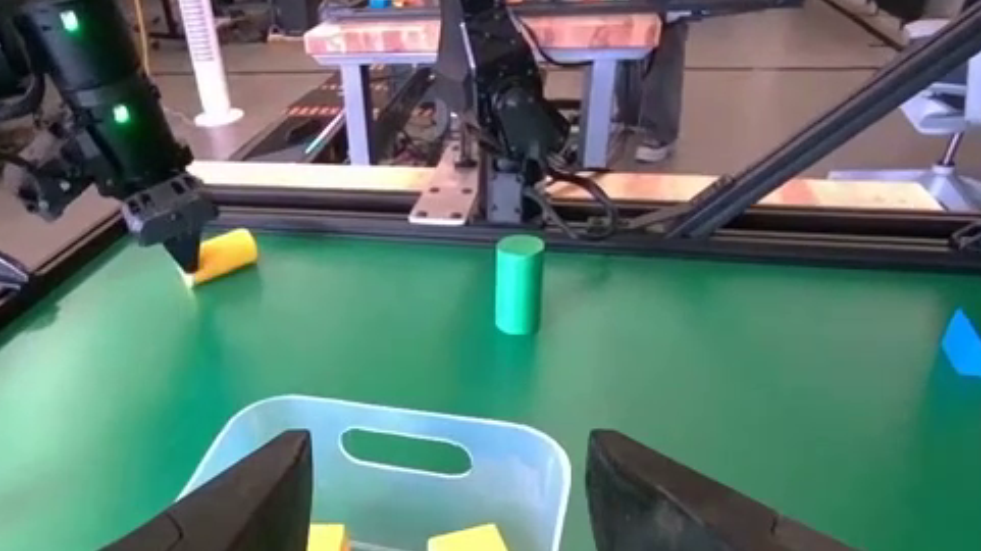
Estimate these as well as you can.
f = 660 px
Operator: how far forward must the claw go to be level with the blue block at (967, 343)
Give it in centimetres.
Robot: About 26.4 centimetres along the axis.
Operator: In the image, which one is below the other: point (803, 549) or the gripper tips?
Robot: Point (803, 549) appears below the gripper tips in the image.
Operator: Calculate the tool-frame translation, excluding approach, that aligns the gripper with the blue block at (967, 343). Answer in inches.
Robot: Move the gripper 12.7 inches right and 2.8 inches down.
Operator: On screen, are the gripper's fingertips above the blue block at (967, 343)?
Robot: No.
